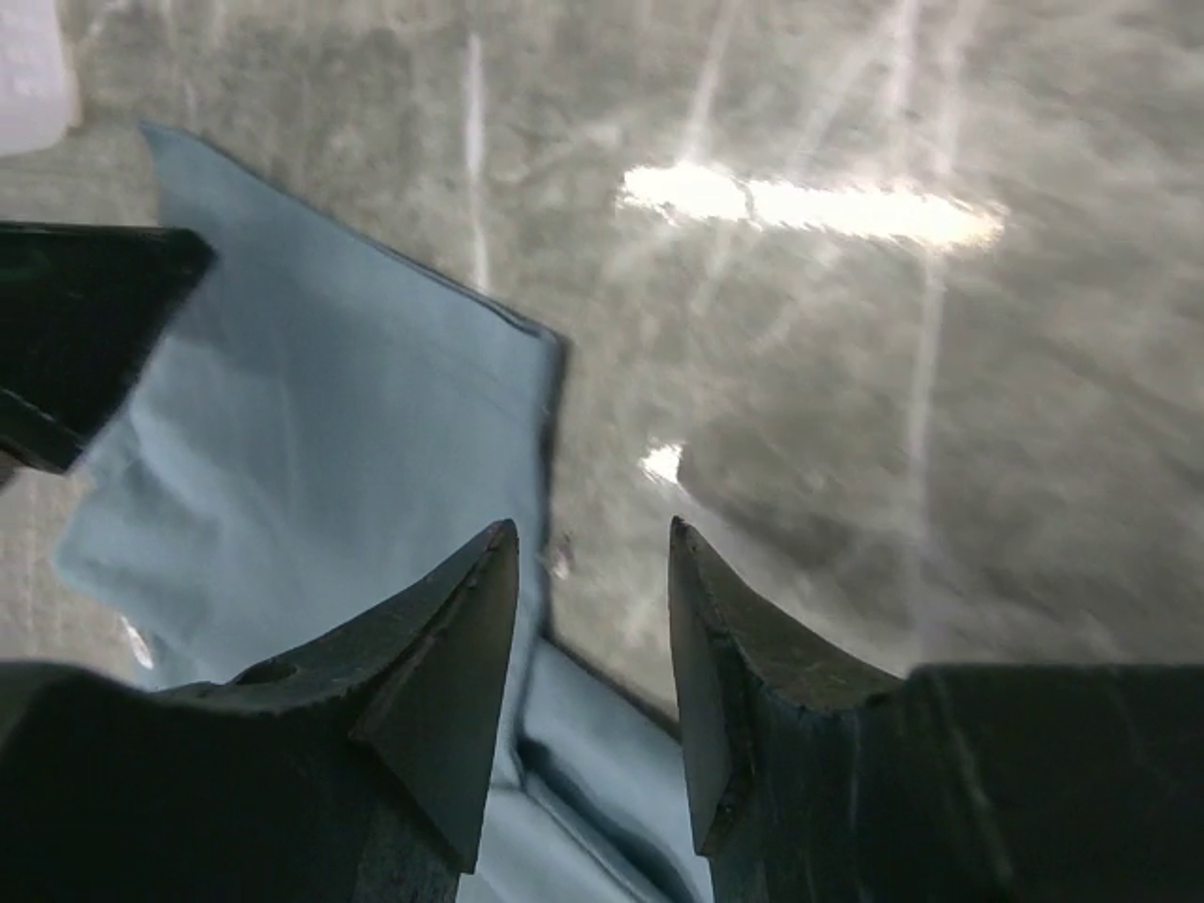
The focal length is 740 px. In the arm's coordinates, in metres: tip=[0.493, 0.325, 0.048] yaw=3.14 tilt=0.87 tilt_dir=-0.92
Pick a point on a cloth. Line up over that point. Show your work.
Cloth: pixel (335, 412)
Spot straight below the gripper: (661, 507)
Error right in the image ≈ -0.119 m
Error up in the image ≈ 0.011 m
Image right, in the arm's axes = (cos(yaw), sin(yaw)) = (cos(3.14), sin(3.14)) = (-1.000, 0.002)
Image up, in the arm's axes = (-sin(yaw), cos(yaw)) = (-0.002, -1.000)
Move = error right · image right + error up · image up = -0.119 · (-1.000, 0.002) + 0.011 · (-0.002, -1.000) = (0.119, -0.011) m
New position = tip + move = (0.493, 0.325) + (0.119, -0.011) = (0.612, 0.314) m
Distance to move = √(0.119² + (-0.011)²) = 0.120 m
Lined up before the move (within 0.02 m)? 0.120 ≥ 0.02, so no
